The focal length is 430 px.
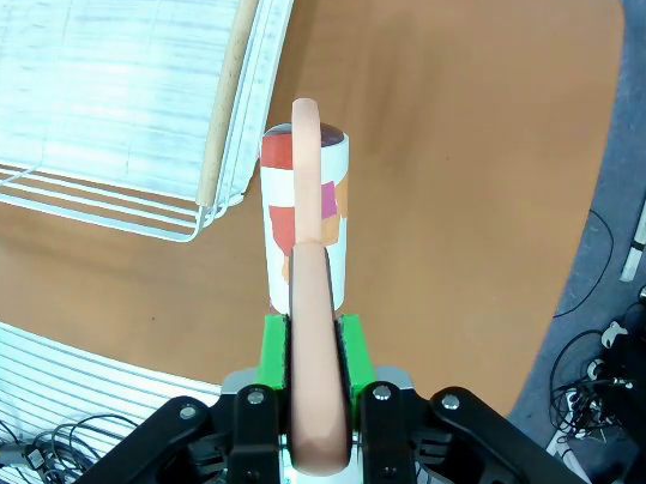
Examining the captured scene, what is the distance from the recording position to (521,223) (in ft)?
1.480

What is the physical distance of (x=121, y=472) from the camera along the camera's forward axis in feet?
0.267

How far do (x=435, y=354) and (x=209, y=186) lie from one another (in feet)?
1.103

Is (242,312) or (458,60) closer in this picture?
(458,60)

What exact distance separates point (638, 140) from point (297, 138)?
149.7 centimetres

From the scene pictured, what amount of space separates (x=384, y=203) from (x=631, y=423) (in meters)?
1.439

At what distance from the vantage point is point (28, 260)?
18.45 inches

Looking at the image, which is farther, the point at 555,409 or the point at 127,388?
the point at 555,409

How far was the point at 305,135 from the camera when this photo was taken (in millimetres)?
180

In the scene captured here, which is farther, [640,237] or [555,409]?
[555,409]

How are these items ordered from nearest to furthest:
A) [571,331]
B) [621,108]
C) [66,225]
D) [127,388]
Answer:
1. [66,225]
2. [127,388]
3. [621,108]
4. [571,331]

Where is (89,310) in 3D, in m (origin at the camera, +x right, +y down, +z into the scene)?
(-0.291, 0.085, 0.485)

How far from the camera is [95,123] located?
16.78 inches

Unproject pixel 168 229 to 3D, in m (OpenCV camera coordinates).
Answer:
(-0.169, -0.014, 0.457)

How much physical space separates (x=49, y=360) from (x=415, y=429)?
0.699m

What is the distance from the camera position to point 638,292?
1.328 meters

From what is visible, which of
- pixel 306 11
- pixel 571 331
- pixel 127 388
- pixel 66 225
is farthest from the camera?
pixel 571 331

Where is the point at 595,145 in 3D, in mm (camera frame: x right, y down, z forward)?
(314, -112, 426)

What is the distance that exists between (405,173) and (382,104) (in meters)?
0.074

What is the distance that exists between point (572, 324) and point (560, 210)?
45.32 inches

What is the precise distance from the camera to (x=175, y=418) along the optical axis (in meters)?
0.099

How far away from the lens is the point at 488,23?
396 millimetres

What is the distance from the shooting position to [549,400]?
1442 mm
